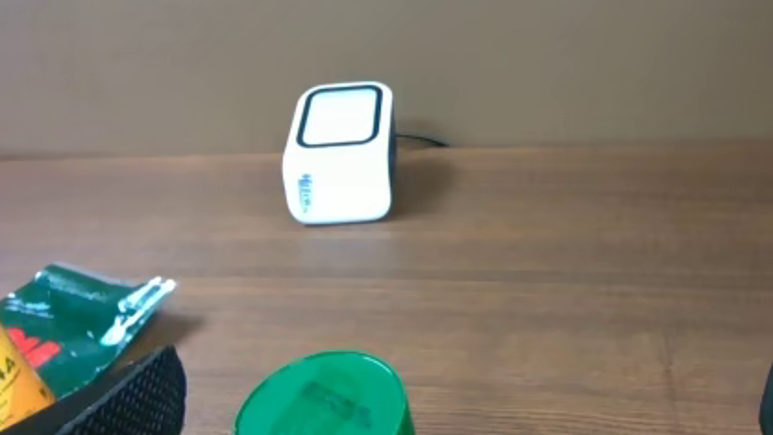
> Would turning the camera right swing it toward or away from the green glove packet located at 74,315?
Away from.
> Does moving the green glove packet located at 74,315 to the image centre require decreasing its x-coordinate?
No.
